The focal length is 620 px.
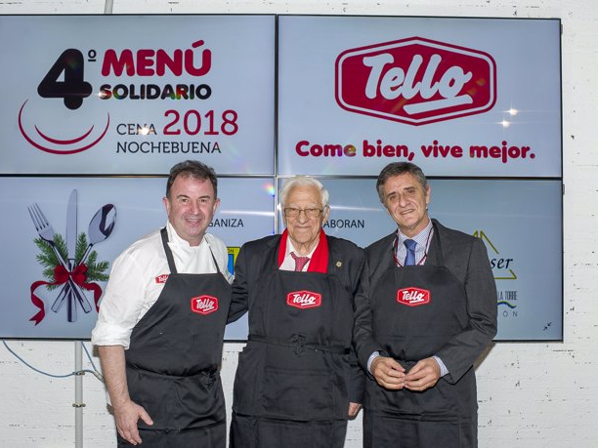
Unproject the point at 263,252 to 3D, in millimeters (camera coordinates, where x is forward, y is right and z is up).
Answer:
(2555, -146, -116)

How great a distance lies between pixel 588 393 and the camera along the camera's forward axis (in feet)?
11.9

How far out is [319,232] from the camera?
2.53m

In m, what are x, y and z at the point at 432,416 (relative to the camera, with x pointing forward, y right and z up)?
(2.36, 0.50, -0.73)

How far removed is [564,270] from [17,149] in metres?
3.20

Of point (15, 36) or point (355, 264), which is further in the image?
point (15, 36)

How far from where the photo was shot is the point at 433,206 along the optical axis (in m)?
3.51

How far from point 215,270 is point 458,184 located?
1.68m

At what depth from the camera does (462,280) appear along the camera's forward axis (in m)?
2.41

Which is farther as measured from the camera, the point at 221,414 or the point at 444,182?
the point at 444,182

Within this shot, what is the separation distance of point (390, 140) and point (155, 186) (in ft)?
4.43

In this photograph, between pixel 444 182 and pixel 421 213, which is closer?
pixel 421 213

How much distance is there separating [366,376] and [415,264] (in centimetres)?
49

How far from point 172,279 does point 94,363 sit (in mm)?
1597

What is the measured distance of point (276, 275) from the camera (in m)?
2.47

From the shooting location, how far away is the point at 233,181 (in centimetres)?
350

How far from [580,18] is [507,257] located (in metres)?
1.46

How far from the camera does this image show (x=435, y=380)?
7.46 feet

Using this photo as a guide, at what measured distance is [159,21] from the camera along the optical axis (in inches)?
138

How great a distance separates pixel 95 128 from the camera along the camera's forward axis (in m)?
3.51

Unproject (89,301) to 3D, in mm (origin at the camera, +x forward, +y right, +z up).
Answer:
(3499, -1181, -435)
